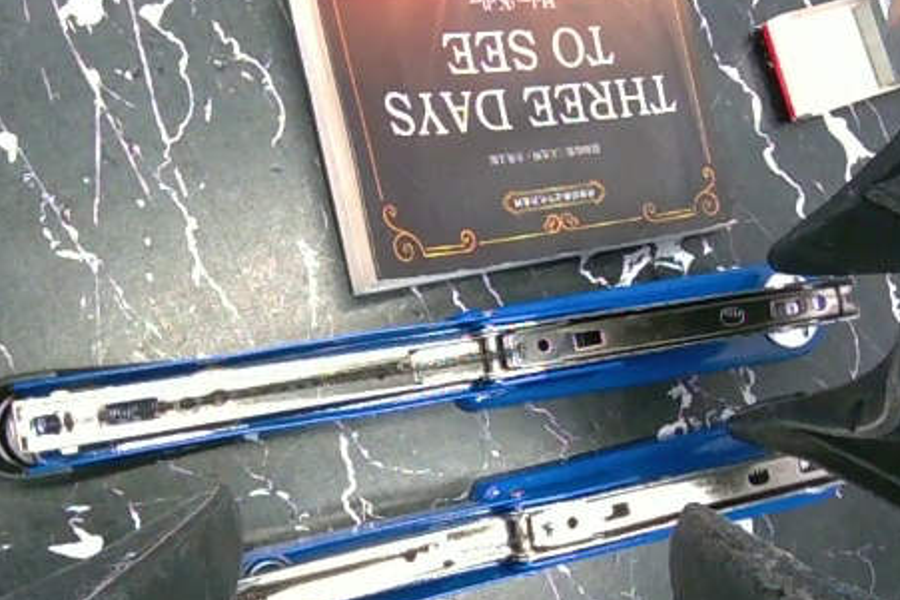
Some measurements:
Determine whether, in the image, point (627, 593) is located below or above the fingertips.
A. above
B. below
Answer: B
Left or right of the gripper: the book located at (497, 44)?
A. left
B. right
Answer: B
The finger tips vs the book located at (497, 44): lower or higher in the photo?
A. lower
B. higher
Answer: A
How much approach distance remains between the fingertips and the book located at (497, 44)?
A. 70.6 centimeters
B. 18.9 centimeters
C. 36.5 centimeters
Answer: B
